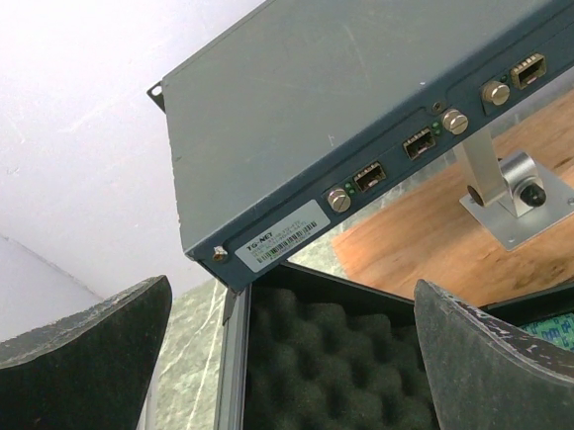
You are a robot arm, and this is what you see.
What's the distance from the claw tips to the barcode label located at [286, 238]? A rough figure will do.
~80 mm.
